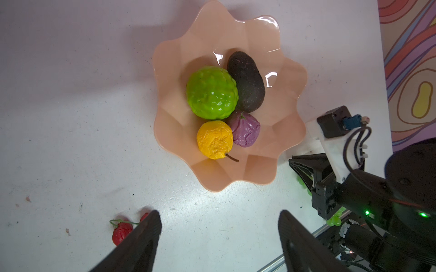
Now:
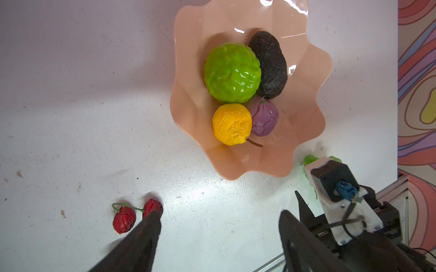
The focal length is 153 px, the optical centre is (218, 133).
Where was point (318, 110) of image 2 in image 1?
[299, 117]
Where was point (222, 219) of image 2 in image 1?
[216, 226]
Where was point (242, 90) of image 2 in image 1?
[220, 109]
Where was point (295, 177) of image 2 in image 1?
[286, 181]
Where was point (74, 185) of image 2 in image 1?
[76, 206]
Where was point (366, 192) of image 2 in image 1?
moved
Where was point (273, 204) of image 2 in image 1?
[265, 209]
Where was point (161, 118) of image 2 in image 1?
[151, 138]
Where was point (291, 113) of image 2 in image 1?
[275, 122]
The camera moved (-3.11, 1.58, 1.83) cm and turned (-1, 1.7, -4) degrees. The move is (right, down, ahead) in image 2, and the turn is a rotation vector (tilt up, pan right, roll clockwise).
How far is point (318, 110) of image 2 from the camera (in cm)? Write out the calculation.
Match in image 1: (299, 117)
Lens distortion: small
Corrected for the turn = (299, 117) rotated by (1, -1.7, 4) degrees = (294, 120)
Parallax in x = 294 − 318 = -24 px
Pixels from centre = 294 − 218 = 76 px
Depth = (focal length × move right − pixels from centre × move ahead) ÷ parallax = (153 × (-3.11) − 76 × 1.83) ÷ (-24) = (-475.83 − 139.08) ÷ (-24) = -614.91 ÷ (-24) = 25.6 cm
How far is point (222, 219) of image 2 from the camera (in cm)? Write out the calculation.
Match in image 1: (216, 226)
Lens distortion: small, but non-square pixels can throw off triangulation
Estimated depth ≈ 27.6 cm
